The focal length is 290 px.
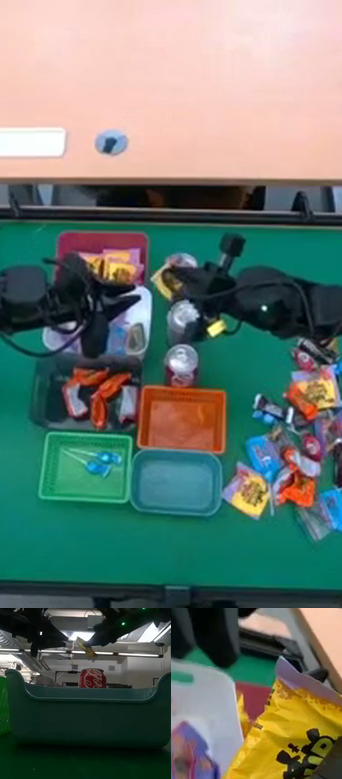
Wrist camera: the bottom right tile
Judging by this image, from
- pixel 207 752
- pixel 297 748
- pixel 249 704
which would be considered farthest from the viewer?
pixel 249 704

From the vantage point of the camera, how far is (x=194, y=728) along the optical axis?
0.376 m

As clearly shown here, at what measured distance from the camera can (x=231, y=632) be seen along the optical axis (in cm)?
14.3

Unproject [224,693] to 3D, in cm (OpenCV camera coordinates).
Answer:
(-3.7, 0.0, 36.8)

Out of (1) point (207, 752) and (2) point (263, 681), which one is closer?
(1) point (207, 752)

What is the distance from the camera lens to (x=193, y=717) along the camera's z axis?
0.389 meters

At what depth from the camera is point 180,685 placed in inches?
14.48

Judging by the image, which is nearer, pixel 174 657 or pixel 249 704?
pixel 174 657

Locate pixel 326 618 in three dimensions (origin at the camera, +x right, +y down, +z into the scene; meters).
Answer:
(0.213, -0.229, 0.865)

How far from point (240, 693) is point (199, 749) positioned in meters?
0.088

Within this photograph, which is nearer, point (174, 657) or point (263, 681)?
point (174, 657)

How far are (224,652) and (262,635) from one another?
489mm

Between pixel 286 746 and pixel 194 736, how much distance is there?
10.79 inches

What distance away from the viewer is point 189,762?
1.099ft

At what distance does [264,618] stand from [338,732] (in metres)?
0.652

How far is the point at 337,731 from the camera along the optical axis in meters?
0.104

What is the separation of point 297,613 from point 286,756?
75.9cm

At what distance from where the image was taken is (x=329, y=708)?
0.107 meters

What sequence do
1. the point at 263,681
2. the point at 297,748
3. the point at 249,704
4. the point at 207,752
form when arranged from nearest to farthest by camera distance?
the point at 297,748
the point at 207,752
the point at 249,704
the point at 263,681

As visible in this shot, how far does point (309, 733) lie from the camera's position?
0.105 meters

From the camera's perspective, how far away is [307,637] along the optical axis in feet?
2.467

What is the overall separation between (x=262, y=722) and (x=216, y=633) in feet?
0.190

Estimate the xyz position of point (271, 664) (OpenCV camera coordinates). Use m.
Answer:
(0.031, -0.057, 0.581)
